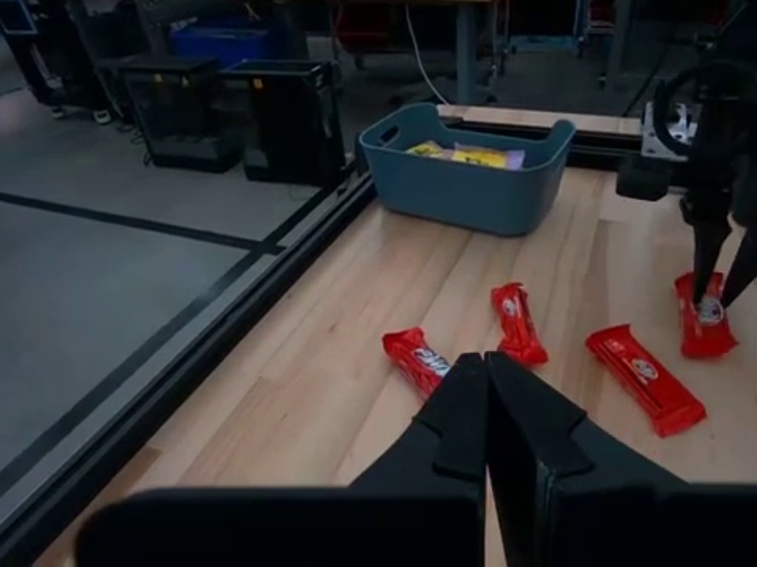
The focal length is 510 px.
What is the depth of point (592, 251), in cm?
48.1
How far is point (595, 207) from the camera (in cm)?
54.8
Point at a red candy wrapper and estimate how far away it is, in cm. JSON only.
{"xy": [672, 408], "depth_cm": 32.5}
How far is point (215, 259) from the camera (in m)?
2.016
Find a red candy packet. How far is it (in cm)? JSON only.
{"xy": [707, 339], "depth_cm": 36.8}
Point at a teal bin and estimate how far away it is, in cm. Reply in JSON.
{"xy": [491, 199], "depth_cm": 48.1}
